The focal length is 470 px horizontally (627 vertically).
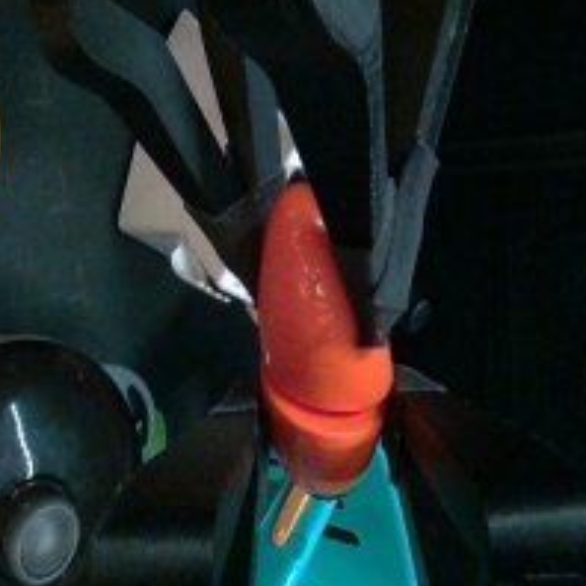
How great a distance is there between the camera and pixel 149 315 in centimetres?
32.0

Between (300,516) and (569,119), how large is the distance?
32.7 cm

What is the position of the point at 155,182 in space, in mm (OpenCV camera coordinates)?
(-81, -49, 277)

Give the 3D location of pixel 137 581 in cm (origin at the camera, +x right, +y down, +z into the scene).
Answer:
(-2.4, 3.3, 7.0)

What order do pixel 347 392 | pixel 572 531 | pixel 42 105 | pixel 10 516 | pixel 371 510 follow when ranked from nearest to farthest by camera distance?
pixel 572 531, pixel 347 392, pixel 10 516, pixel 42 105, pixel 371 510

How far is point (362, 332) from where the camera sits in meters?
0.096

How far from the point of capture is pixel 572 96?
0.377 meters

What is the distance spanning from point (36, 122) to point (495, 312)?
1.305ft

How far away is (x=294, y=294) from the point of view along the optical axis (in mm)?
94

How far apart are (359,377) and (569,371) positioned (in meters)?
0.394

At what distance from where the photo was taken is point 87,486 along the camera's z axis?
0.210 meters

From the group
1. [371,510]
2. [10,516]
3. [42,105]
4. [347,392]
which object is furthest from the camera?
[371,510]

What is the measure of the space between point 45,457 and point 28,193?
0.118 m

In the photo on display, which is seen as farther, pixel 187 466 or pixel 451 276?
pixel 451 276

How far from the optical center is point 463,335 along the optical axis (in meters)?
0.477

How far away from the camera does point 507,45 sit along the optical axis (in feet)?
1.316

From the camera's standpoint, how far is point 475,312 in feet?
1.522

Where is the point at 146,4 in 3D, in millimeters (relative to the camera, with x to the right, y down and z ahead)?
(-96, -142, 311)

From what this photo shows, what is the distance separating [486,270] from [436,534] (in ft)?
1.245

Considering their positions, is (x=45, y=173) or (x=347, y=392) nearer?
(x=347, y=392)

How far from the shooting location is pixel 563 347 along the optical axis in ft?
1.356

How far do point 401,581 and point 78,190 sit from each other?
1.117 feet

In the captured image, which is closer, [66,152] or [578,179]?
[66,152]
